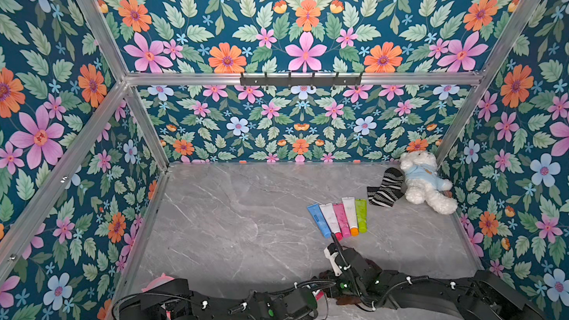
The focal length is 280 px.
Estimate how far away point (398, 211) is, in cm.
107.0
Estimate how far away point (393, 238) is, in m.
0.999
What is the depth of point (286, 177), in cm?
118.4
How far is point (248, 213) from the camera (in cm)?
106.3
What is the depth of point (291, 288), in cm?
66.6
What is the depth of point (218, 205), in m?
1.087
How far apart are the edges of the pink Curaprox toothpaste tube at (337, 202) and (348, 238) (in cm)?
14.9
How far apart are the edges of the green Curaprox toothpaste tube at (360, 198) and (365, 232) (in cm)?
14.4
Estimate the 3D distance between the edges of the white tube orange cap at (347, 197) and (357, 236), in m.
0.164
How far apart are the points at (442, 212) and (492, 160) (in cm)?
22.8
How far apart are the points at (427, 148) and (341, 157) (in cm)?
35.6
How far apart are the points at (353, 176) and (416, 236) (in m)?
0.340
